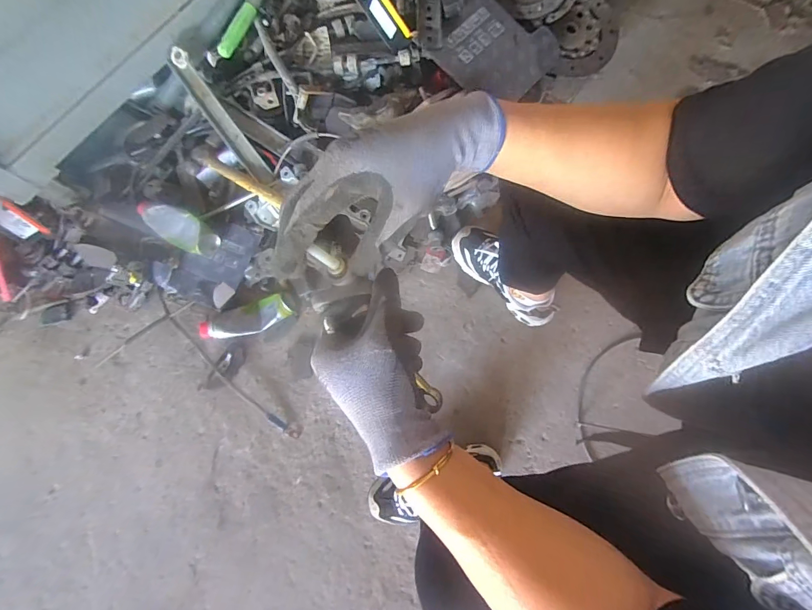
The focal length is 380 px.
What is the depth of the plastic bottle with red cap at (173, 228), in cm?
81.9
